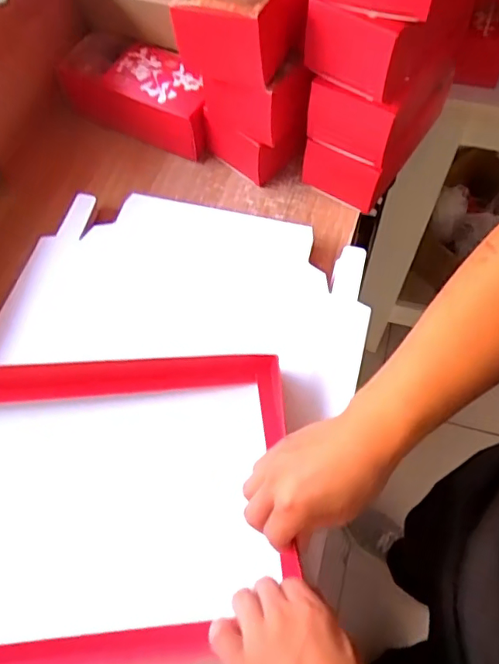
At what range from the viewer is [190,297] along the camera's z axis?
0.566 metres

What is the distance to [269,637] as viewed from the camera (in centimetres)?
33.4

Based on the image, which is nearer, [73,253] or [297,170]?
[73,253]

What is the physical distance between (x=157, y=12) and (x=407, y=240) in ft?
2.256

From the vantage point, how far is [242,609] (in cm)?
35.6

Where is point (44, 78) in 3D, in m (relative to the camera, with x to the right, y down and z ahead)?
(-0.246, -0.304, 0.624)

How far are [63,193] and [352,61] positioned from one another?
35.2 centimetres

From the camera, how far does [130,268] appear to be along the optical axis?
56.5 cm

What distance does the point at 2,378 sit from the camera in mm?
425

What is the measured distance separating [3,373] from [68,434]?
0.072m

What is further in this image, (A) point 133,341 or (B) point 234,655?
(A) point 133,341

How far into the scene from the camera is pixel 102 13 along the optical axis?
0.612 m

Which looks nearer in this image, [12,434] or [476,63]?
[12,434]

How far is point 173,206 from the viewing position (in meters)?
0.577

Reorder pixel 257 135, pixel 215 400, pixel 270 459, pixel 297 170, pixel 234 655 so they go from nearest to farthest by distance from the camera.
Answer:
pixel 234 655
pixel 270 459
pixel 215 400
pixel 257 135
pixel 297 170

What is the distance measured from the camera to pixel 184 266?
570mm

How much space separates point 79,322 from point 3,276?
0.354 ft

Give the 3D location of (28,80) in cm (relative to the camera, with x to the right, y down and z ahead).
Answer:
(-26.0, -29.6, 61.2)

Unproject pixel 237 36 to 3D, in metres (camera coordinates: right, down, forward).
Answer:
(-0.010, -0.255, 0.449)

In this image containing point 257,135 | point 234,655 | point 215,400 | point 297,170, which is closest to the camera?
point 234,655

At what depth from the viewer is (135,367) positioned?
45.0 cm

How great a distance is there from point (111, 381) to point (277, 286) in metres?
0.201

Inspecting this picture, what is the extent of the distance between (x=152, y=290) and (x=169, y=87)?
0.235 metres
